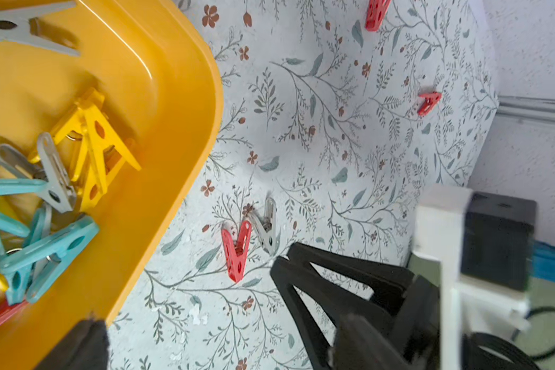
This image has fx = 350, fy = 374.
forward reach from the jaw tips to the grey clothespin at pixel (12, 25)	136 millimetres.
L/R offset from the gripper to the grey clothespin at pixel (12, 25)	Left 117 millimetres.
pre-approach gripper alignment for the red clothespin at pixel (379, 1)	Right 173 millimetres, up 35 millimetres.
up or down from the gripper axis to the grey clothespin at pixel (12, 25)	Up.
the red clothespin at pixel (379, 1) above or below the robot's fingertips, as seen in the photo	Above.
